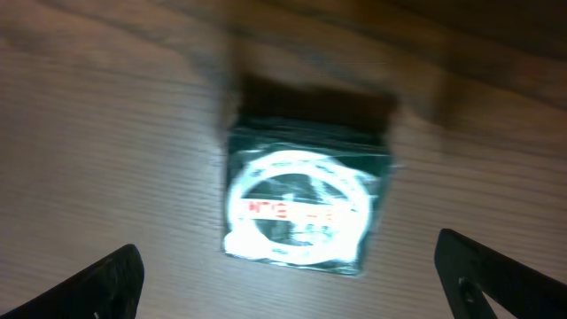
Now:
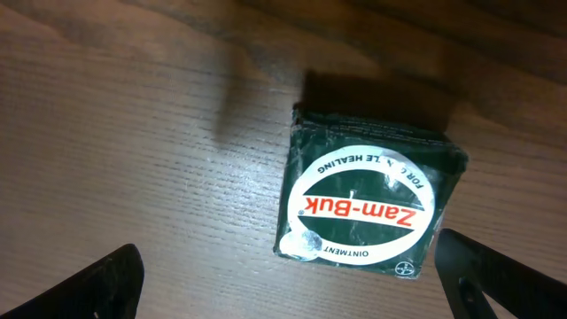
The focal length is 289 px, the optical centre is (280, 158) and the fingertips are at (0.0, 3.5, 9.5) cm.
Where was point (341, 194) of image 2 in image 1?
[278, 197]
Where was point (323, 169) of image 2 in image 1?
[258, 174]
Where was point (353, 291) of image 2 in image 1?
[307, 288]
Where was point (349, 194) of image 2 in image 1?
[286, 197]
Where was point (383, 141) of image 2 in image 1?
[313, 146]
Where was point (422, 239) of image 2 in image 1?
[360, 240]
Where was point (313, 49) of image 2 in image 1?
[249, 54]
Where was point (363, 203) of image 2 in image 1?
[300, 205]
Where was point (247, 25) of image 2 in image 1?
[185, 31]
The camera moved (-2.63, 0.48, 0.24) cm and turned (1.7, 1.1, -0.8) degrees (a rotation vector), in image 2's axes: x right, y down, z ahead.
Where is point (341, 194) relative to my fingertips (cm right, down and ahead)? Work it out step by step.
In image 1: (278, 197)
Lens distortion: small
Corrected for the turn = (278, 197) rotated by (-1.7, -1.1, 0.8) degrees = (272, 206)
Disparity in x = 272 − 341 = -69 px
Pixels from centre = 272 − 280 = -8 px
Depth = (focal length × move right − pixels from centre × move ahead) / disparity = (289 × (-2.63) − (-8) × 0.24) / (-69) = (-760.07 − (-1.92)) / (-69) = -758.15 / (-69) = 11.0 cm
Right of the camera = (x − centre x) × depth / focal length = (341 − 280) × 11.0 / 289 = 2.3 cm
Down from the camera = (y − centre y) × depth / focal length = (194 − 158) × 11.0 / 289 = 1.4 cm
From the fingertips = (right, down, depth) − fingertips = (2.3, 1.4, 11.0) − (0.0, 3.5, 9.5) = (2.3, -2.1, 1.5) cm
Would the fingertips close on that exact spot? no
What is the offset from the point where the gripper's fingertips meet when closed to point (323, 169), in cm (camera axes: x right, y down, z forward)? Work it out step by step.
In image 1: (258, 174)
Lens distortion: small
Corrected for the turn = (258, 174) rotated by (-1.7, -1.1, 0.8) degrees = (252, 182)
Disparity in x = 252 − 323 = -71 px
Pixels from centre = 252 − 280 = -28 px
Depth = (focal length × move right − pixels from centre × move ahead) / disparity = (289 × (-2.63) − (-28) × 0.24) / (-71) = (-760.07 − (-6.72)) / (-71) = -753.35 / (-71) = 10.6 cm
Right of the camera = (x − centre x) × depth / focal length = (323 − 280) × 10.6 / 289 = 1.6 cm
Down from the camera = (y − centre y) × depth / focal length = (169 − 158) × 10.6 / 289 = 0.4 cm
From the fingertips = (right, down, depth) − fingertips = (1.6, 0.4, 10.6) − (0.0, 3.5, 9.5) = (1.6, -3.1, 1.1) cm
Would the fingertips close on that exact spot? no
